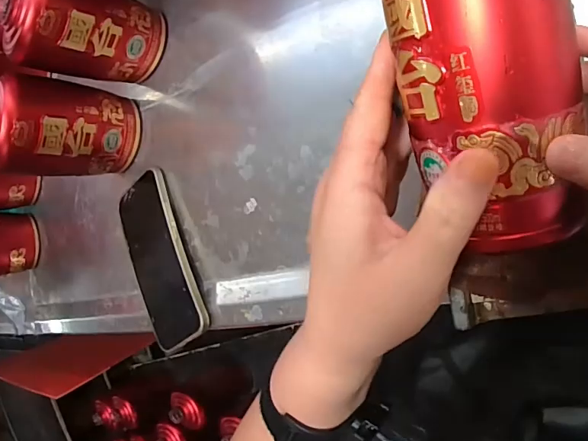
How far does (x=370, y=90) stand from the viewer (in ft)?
0.674

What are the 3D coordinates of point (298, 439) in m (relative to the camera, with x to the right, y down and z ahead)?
(-0.007, 0.123, 0.252)

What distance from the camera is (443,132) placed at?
0.179m

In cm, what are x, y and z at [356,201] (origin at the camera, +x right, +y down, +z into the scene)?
(2.6, -0.8, 19.2)

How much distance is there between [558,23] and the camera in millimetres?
162

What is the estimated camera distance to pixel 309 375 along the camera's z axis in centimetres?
22.6

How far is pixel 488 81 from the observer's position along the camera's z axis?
0.180m

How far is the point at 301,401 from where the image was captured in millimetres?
236

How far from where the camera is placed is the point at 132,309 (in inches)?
18.45

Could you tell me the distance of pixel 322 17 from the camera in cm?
34.0

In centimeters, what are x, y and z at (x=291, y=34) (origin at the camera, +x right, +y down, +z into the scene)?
(-1.1, -14.4, 35.7)

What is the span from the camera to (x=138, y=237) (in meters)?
0.443
